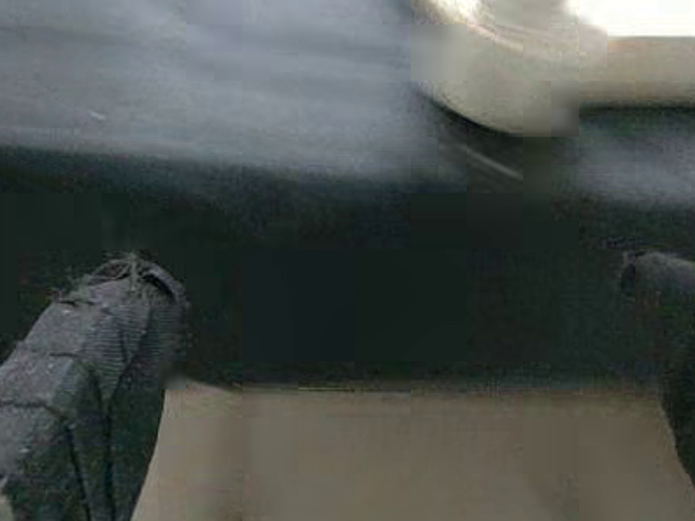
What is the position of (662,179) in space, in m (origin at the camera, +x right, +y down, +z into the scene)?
(0.118, -0.030, 0.261)

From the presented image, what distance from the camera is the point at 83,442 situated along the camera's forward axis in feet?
0.230

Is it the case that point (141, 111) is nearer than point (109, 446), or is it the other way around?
point (109, 446)

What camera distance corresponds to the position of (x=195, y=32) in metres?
0.275

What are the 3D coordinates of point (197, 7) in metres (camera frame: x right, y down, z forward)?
(-0.062, -0.104, 0.288)

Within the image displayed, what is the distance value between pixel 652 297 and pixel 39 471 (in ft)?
0.256

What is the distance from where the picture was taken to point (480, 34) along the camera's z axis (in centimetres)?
24.3

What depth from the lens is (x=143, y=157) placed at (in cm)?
23.0

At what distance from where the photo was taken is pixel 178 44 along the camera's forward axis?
10.55 inches

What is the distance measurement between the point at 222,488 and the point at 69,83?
2.246 feet

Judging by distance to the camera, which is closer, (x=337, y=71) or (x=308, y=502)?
(x=337, y=71)

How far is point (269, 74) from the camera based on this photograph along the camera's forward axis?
26.5cm

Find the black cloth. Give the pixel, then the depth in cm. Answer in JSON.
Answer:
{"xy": [146, 134], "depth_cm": 23.4}

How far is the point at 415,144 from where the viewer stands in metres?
0.252

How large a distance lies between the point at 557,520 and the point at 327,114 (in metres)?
0.767

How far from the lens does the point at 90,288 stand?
86 mm

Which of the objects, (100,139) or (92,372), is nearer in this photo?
(92,372)

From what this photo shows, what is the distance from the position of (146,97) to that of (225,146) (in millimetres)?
36
